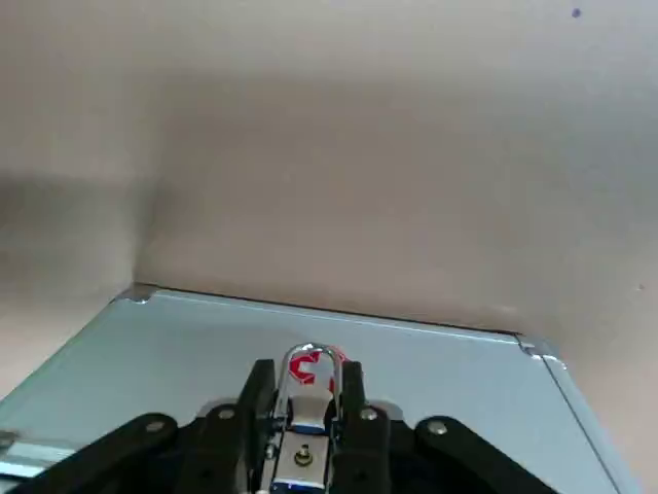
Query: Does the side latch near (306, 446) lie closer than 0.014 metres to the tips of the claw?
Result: No.
